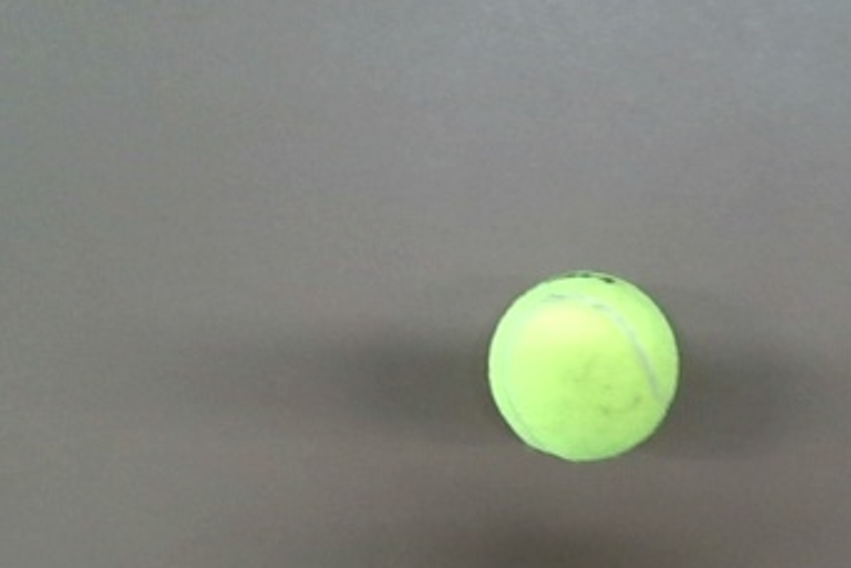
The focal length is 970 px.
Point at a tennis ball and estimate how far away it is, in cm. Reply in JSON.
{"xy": [581, 346], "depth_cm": 31.2}
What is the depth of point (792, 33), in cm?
34.0
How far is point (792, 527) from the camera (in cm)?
37.6
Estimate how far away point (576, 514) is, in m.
0.378
